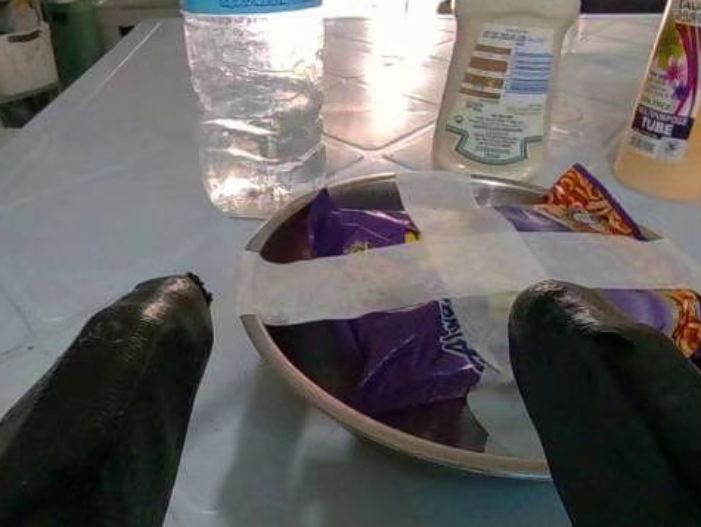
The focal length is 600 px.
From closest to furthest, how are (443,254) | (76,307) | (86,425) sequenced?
(86,425) < (443,254) < (76,307)

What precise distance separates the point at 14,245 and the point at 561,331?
27.9 centimetres

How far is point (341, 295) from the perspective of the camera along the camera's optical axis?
0.628 ft

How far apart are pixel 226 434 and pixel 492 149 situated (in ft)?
0.670

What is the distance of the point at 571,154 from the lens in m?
0.390

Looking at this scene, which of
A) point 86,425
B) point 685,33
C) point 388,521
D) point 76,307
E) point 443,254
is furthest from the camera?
point 685,33

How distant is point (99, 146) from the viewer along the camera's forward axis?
0.391 m

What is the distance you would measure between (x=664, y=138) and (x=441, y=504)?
0.246m

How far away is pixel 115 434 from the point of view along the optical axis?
0.060 metres

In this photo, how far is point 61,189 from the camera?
338 mm

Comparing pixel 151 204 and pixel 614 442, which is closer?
pixel 614 442

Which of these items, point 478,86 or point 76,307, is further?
point 478,86

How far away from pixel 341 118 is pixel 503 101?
17.6cm

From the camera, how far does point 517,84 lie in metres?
0.295

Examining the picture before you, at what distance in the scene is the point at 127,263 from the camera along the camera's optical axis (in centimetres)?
27.3

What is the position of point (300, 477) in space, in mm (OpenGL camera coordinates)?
(-15, -62, -173)

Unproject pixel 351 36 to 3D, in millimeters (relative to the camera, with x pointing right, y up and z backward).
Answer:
(1, 249, -664)

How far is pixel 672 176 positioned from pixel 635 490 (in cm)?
30.5

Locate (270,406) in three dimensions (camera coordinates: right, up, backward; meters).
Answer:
(-0.026, -0.046, -0.194)

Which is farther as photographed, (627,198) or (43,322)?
(627,198)

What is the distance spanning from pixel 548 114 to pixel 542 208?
102 millimetres

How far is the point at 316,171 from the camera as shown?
0.299 m

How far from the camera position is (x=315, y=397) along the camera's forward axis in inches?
5.98
